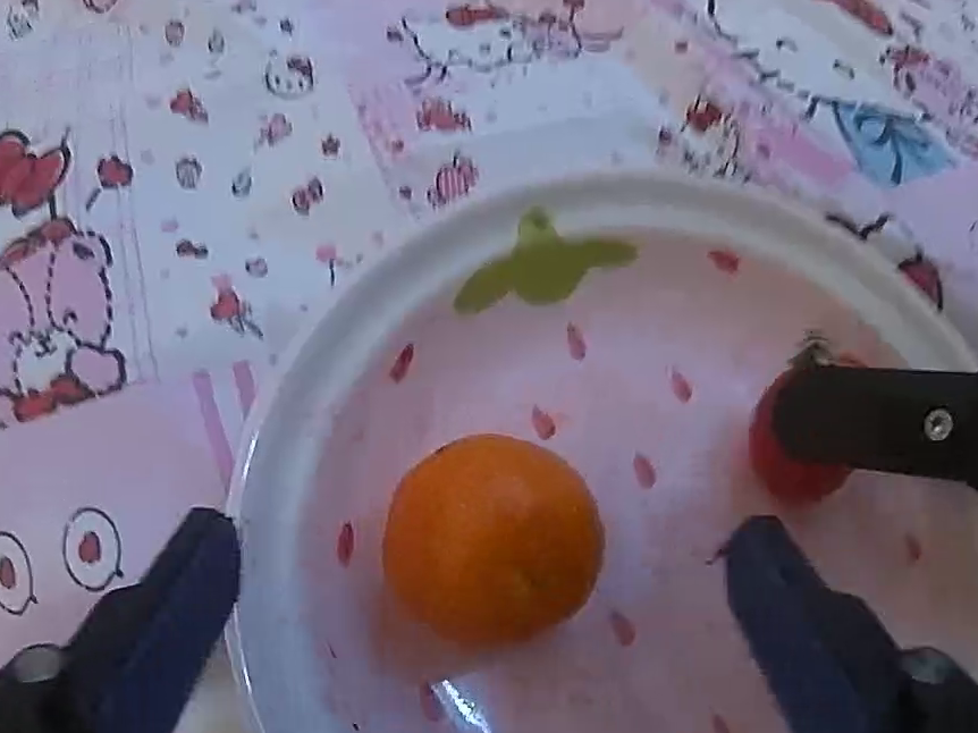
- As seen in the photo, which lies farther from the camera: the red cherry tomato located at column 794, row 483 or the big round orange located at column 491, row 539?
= red cherry tomato
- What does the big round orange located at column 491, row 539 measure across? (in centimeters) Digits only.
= 4.2
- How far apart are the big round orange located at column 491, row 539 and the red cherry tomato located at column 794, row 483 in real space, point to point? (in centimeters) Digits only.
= 8.3
